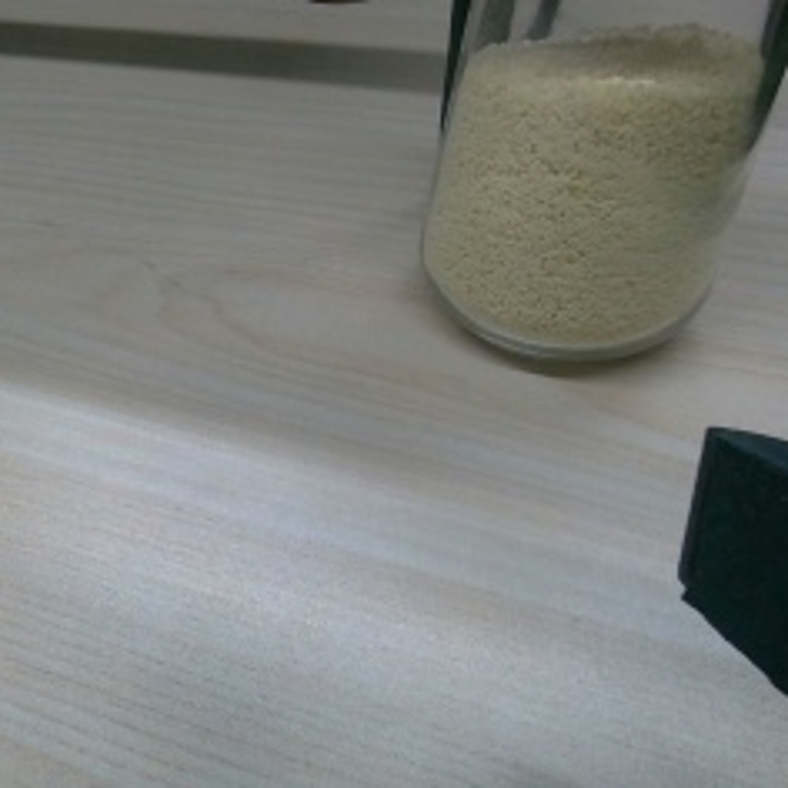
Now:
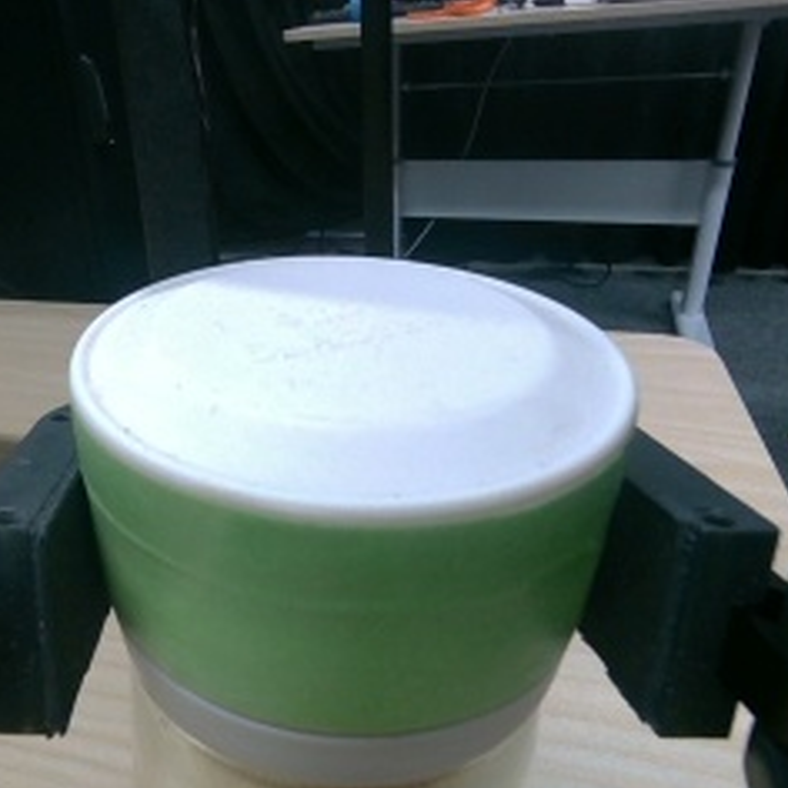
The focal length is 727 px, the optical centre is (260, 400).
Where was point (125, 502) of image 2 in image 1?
out of view
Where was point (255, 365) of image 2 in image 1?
out of view
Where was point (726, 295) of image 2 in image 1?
out of view
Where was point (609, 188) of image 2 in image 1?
out of view
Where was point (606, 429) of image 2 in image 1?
out of view
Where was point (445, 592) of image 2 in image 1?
out of view
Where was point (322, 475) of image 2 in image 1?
out of view
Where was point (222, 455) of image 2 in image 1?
out of view
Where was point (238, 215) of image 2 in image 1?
out of view
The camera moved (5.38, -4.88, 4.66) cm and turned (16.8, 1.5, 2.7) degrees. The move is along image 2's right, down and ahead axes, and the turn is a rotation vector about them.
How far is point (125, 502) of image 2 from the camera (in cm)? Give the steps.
In image 1: out of view, so can't triangulate
Depth ≈ 6.7 cm
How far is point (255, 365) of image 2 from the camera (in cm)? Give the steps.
In image 1: out of view, so can't triangulate
Depth ≈ 7.6 cm
